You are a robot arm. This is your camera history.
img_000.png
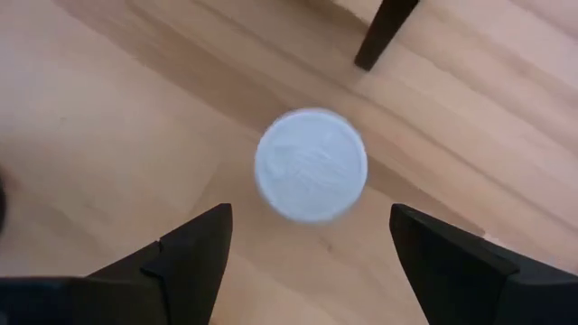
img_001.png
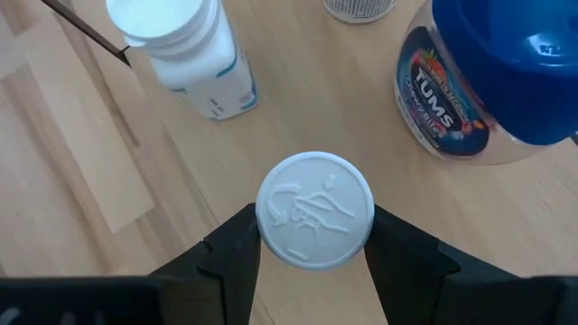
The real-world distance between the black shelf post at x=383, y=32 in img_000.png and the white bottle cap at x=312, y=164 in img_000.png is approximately eight centimetres.
